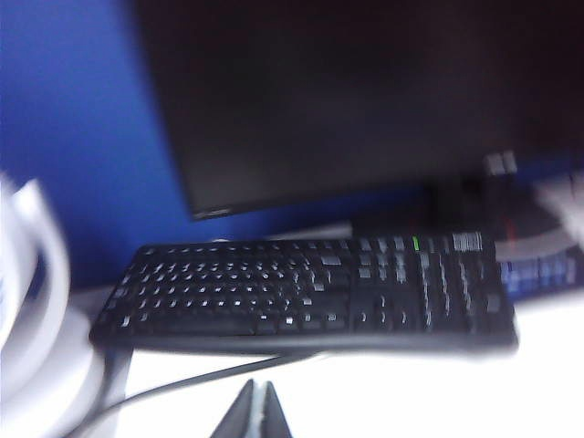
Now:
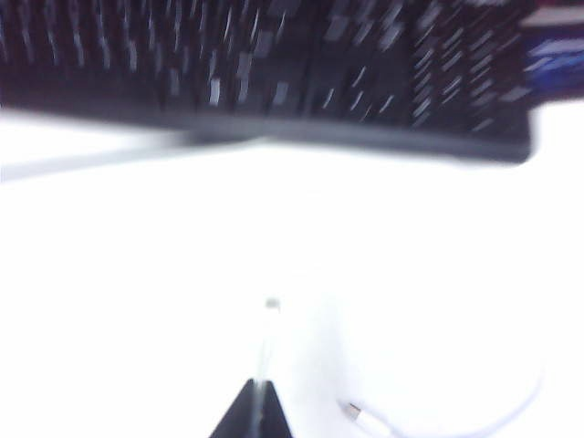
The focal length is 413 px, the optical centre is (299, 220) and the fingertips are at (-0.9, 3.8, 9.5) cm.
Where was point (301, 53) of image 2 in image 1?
[342, 293]
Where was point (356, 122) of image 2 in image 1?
[385, 333]
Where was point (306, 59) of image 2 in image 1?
[346, 296]
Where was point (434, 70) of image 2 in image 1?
[435, 293]
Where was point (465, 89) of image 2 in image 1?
[461, 304]
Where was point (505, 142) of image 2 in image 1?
[497, 336]
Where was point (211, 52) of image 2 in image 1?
[285, 299]
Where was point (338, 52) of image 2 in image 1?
[368, 288]
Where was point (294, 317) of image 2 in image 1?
out of view
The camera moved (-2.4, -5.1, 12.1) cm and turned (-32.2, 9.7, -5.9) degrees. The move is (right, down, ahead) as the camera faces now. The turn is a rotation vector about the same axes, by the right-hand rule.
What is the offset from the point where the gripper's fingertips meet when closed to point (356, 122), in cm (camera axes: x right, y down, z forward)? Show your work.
Same point in image 1: (385, 333)
Lens distortion: small
Corrected for the turn = (385, 333) rotated by (32.2, -9.7, 5.9) degrees = (313, 99)
Disparity in x = 313 - 356 = -43 px
Pixels from centre = 313 - 299 = 14 px
Depth = (focal length * move right - pixels from centre * move ahead) / disparity = (413 * (-2.4) - 14 * 12.1) / (-43) = (-991.2 - 169.4) / (-43) = -1160.6 / (-43) = 27.0 cm
Right of the camera = (x - centre x) * depth / focal length = (356 - 299) * 27.0 / 413 = 3.7 cm
Down from the camera = (y - centre y) * depth / focal length = (122 - 220) * 27.0 / 413 = -6.4 cm
Offset = (right, down, depth) - fingertips = (3.7, -6.4, 27.0) - (-0.9, 3.8, 9.5) = (4.6, -10.2, 17.5) cm
Would the fingertips close on that exact spot? no
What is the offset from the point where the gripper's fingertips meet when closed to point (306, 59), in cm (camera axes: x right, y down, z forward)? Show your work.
Same point in image 1: (346, 296)
Lens distortion: small
Corrected for the turn = (346, 296) rotated by (32.2, -9.7, 5.9) degrees = (279, 56)
Disparity in x = 279 - 306 = -27 px
Pixels from centre = 279 - 299 = -20 px
Depth = (focal length * move right - pixels from centre * move ahead) / disparity = (413 * (-2.4) - (-20) * 12.1) / (-27) = (-991.2 - (-242)) / (-27) = -749.2 / (-27) = 27.7 cm
Right of the camera = (x - centre x) * depth / focal length = (306 - 299) * 27.7 / 413 = 0.5 cm
Down from the camera = (y - centre y) * depth / focal length = (59 - 220) * 27.7 / 413 = -10.8 cm
Offset = (right, down, depth) - fingertips = (0.5, -10.8, 27.7) - (-0.9, 3.8, 9.5) = (1.4, -14.6, 18.2) cm
Would the fingertips close on that exact spot? no
